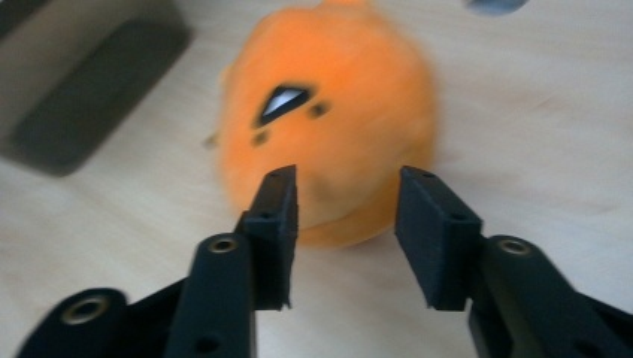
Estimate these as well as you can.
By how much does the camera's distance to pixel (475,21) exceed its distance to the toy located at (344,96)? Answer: 4.6 inches.
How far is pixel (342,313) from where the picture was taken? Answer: 7.3 inches.
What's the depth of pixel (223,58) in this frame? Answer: 12.3 inches.
